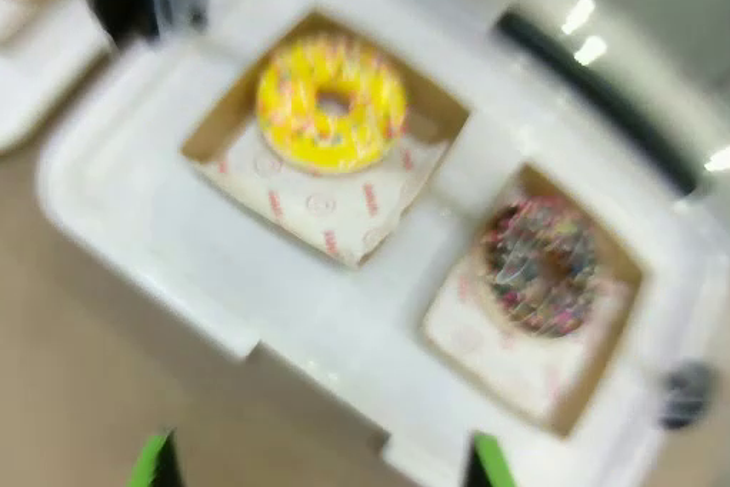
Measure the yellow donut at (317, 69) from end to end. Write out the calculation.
True size ≈ 9.3 cm
Edge pixels: (262, 72), (397, 139)
Size in pixels = √((397 - 262)² + (139 - 72)²) = 151 px
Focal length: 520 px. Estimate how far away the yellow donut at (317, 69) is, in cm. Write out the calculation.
Distance from the camera = focal length × true size / size in pixels = 520 × 9.3 / 151 = 32.0 cm
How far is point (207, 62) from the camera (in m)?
0.33
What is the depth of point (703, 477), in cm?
33.1
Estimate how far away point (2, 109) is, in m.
0.31
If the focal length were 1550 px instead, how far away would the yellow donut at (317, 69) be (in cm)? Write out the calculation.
Distance from the camera = focal length × true size / size in pixels = 1550 × 9.3 / 151 = 95.5 cm
